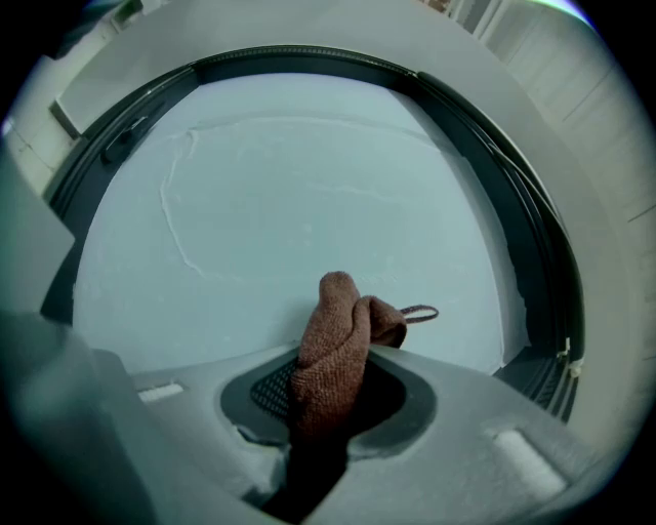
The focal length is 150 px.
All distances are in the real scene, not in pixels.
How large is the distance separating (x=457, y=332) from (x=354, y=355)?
0.453 feet

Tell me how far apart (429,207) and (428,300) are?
0.12 m

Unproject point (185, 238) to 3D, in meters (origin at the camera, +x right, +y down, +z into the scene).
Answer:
(-0.134, -0.020, 0.112)

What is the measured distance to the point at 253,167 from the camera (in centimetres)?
14.8

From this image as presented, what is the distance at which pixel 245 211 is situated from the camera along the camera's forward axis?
13.0 centimetres

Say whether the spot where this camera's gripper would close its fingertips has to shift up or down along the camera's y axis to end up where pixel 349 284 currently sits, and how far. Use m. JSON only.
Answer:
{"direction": "up", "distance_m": 0.037}

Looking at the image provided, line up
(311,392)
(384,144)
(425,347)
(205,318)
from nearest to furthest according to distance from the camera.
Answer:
1. (311,392)
2. (205,318)
3. (425,347)
4. (384,144)

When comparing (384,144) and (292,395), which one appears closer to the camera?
(292,395)

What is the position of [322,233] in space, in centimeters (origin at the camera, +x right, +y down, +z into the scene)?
(-0.6, -2.4, 13.5)

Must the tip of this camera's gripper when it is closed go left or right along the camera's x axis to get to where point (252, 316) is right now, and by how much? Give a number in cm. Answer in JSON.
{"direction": "left", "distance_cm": 5.0}

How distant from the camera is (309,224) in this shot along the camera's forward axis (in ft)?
0.45

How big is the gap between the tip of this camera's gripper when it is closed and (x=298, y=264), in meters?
0.06

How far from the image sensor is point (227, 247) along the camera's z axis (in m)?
0.12

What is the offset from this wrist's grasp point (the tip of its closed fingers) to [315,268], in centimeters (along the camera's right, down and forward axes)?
(-0.4, -4.7, 1.8)

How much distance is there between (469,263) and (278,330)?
0.23m

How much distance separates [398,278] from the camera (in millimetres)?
134

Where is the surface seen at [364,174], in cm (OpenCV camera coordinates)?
(4.2, -10.2, 16.8)

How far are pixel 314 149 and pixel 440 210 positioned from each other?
18.2 centimetres

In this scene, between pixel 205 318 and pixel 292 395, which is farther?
pixel 205 318

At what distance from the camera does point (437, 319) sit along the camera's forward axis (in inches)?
5.05

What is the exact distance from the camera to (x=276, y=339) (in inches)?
4.06

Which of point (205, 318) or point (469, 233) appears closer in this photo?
point (205, 318)

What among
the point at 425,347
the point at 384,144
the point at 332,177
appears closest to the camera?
the point at 425,347

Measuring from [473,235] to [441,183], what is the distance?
0.09 m

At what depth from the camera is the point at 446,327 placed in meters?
0.13

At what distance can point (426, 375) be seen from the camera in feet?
0.16

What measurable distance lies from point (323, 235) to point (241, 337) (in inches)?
4.17
